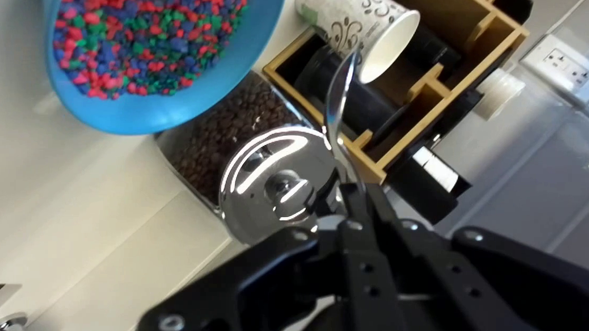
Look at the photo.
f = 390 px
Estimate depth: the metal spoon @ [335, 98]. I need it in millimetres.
178
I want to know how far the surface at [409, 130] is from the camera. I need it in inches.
18.2
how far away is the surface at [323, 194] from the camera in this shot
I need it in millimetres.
367
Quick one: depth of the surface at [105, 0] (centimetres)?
22.7
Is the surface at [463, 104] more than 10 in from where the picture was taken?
Yes
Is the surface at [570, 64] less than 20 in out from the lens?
No
